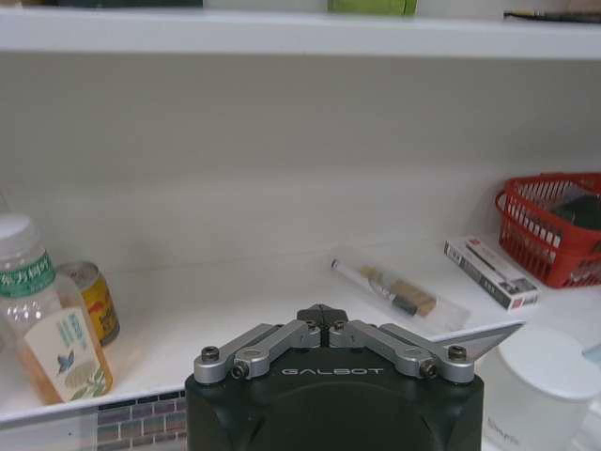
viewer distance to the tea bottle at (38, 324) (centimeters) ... 30
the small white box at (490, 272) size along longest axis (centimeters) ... 15
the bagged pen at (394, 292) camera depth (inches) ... 20
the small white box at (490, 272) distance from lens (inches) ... 21
